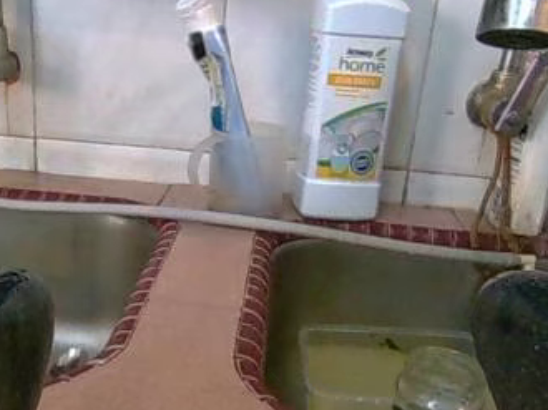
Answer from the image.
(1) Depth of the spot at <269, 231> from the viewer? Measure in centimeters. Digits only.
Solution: 58.0
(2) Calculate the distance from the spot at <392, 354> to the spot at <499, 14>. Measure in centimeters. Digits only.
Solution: 30.8
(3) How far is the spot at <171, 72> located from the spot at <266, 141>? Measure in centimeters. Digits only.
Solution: 14.8
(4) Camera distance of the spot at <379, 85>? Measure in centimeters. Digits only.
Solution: 58.8
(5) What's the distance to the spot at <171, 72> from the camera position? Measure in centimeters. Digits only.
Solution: 66.6
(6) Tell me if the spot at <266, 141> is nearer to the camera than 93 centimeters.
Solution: yes
